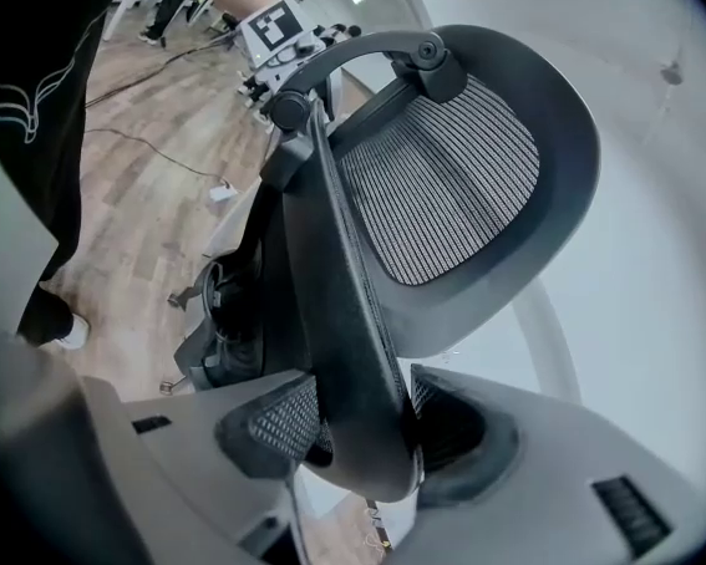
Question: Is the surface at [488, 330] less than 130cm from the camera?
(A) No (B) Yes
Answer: (B) Yes

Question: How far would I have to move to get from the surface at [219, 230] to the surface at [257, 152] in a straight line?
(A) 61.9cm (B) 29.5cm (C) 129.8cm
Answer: (C) 129.8cm

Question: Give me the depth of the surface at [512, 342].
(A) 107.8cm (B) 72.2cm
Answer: (B) 72.2cm

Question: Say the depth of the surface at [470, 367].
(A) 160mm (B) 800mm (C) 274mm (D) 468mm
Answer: (B) 800mm

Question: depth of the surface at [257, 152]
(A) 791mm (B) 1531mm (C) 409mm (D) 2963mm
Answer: (B) 1531mm

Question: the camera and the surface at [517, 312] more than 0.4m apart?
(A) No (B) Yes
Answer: (B) Yes

